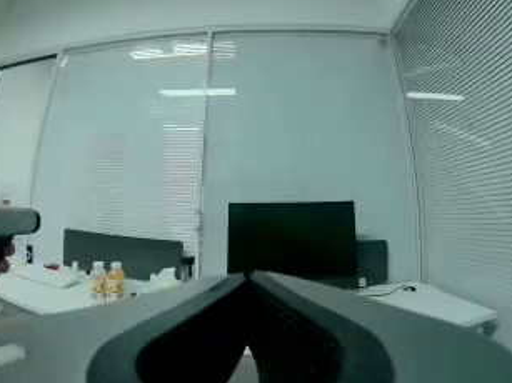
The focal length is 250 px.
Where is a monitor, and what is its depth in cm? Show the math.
Location: (292, 238)
Opposite edges: (229, 244), (356, 244)
Apparent size = 356 − 229 = 127 px
True size ≈ 60.8 cm
Distance from the camera = focal length × true size / apparent size = 250 × 60.8 / 127 = 119.7 cm
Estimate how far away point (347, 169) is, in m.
1.381
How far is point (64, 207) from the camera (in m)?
1.411
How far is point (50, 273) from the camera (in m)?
1.091
